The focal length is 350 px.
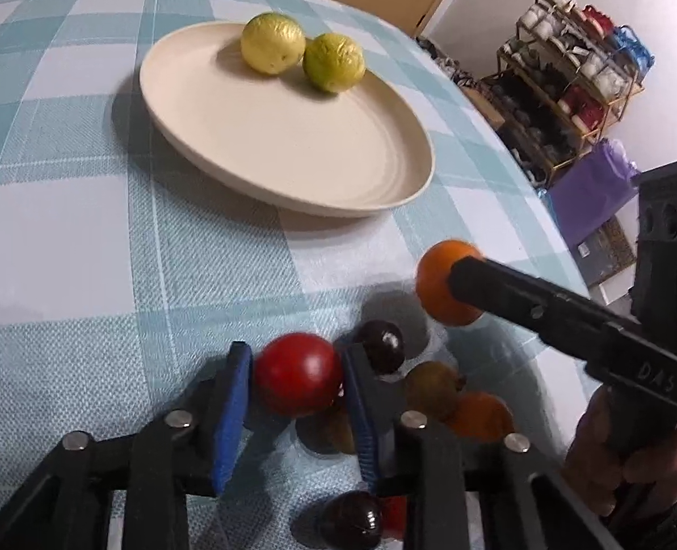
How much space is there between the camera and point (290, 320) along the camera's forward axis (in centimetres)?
14.9

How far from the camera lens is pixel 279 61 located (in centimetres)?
20.6

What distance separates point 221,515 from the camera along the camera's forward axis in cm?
9.8

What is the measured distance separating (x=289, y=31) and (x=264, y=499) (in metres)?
0.268

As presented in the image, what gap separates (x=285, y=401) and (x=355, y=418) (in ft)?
0.094

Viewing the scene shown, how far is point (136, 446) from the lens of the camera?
61 mm

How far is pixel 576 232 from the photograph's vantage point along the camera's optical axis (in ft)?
4.246

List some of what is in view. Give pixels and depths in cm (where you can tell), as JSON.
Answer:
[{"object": "red tomato", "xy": [298, 381], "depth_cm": 10.9}, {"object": "brownish fruit", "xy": [431, 389], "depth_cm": 13.6}, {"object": "shoe rack", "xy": [573, 71]}, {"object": "dark plum", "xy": [383, 347], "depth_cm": 13.9}, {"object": "purple bag", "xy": [590, 190], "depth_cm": 116.3}]

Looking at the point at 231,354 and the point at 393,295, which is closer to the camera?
the point at 231,354

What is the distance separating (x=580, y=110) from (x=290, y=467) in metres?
1.715

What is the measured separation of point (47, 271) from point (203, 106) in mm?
132

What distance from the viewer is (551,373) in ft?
0.737

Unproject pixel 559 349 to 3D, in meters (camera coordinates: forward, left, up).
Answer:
(0.113, -0.086, -0.029)

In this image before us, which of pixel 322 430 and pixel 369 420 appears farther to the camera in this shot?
pixel 322 430

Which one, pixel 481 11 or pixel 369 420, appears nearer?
pixel 369 420

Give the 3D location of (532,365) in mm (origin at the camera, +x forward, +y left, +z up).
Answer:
(216, -139, -65)

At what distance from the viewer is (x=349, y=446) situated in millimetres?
120

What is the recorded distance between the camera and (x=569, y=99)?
1177mm
